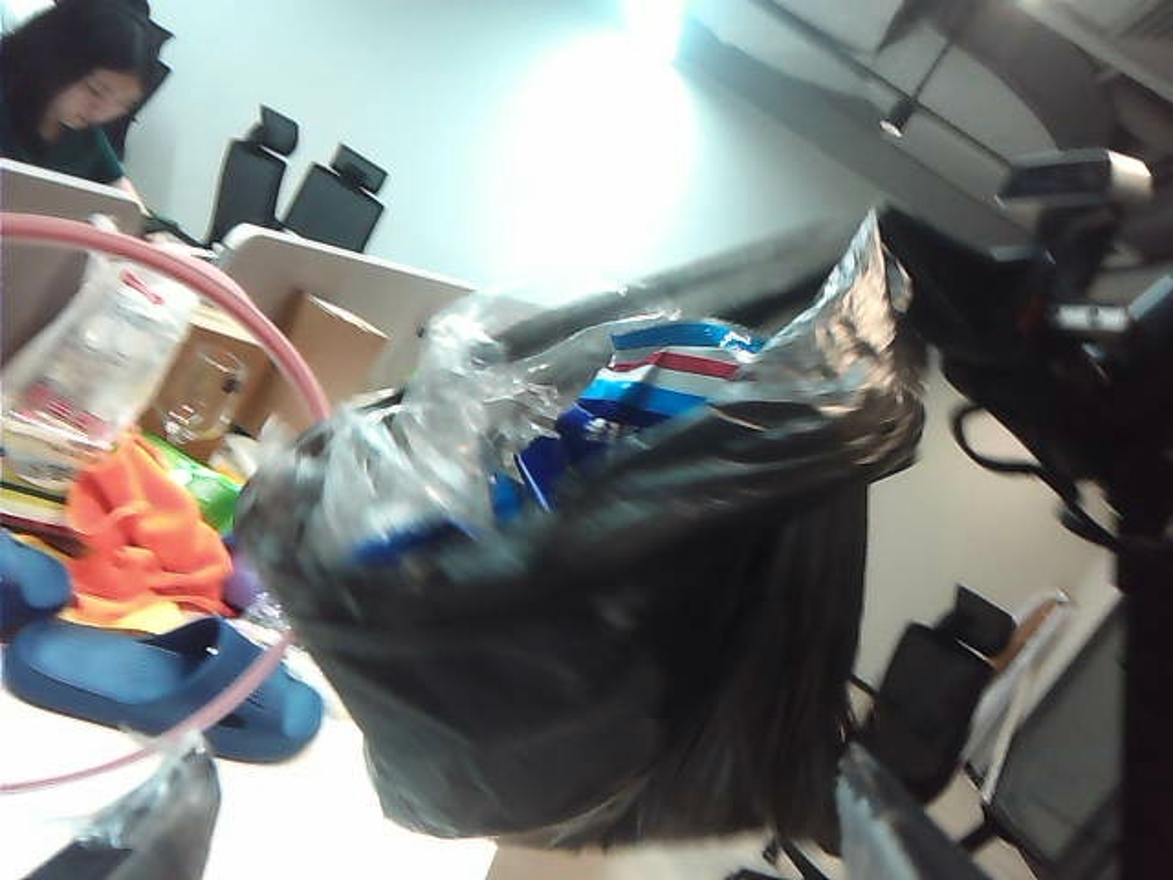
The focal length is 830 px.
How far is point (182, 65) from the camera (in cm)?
482.9
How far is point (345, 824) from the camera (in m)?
0.77
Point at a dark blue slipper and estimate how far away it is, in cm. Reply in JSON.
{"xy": [92, 673], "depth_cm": 71.3}
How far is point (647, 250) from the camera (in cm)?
495.4
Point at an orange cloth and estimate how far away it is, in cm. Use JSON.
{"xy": [153, 549], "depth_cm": 85.8}
